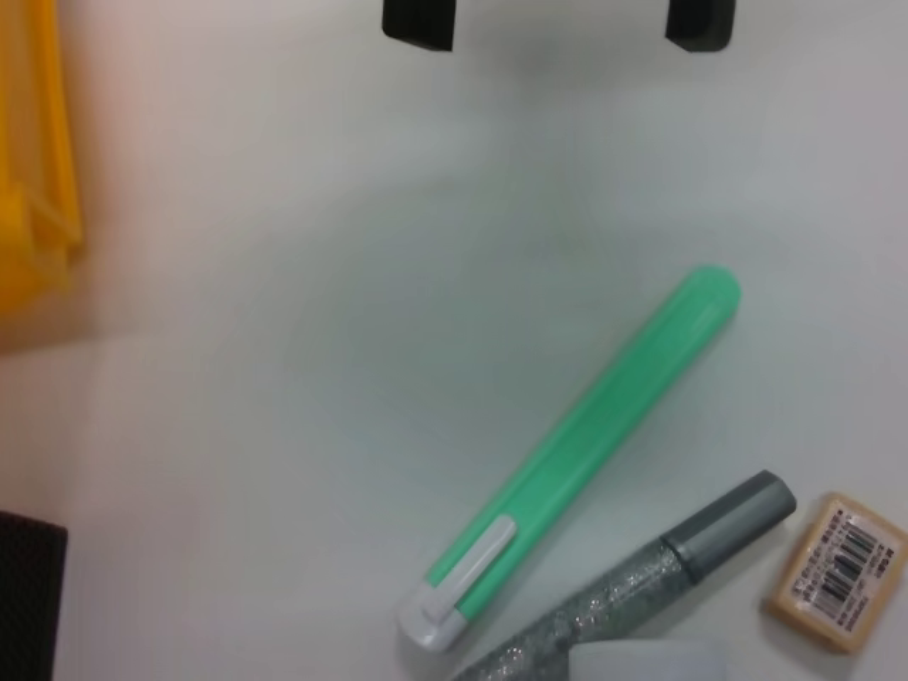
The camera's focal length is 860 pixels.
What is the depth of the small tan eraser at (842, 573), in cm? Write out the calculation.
Actual size ~ 3.2 cm
Edge pixels: (807, 634), (876, 515)
Size in the image = sqrt((876 - 807)**2 + (634 - 515)**2) = 138 px
Depth = focal length * actual size / size in the image = 860 * 3.2 / 138 = 19.9 cm
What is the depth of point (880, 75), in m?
0.269
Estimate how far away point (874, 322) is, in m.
0.244
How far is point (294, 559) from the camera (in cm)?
23.2
